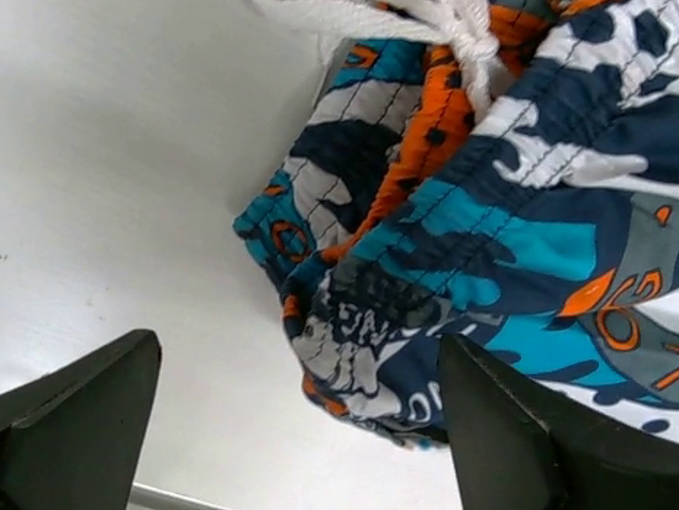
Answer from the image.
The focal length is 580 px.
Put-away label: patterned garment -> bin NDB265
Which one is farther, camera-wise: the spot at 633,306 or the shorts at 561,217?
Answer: the spot at 633,306
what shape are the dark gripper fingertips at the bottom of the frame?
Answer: tapered, wedge-like
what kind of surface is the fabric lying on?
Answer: a plain white flat surface
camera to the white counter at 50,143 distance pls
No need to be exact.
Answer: around 19 cm
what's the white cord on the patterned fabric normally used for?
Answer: It's a drawstring, used to tighten the fabric by pulling and tying it.
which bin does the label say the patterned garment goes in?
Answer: NDB265
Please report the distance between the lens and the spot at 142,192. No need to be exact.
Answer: around 20 cm
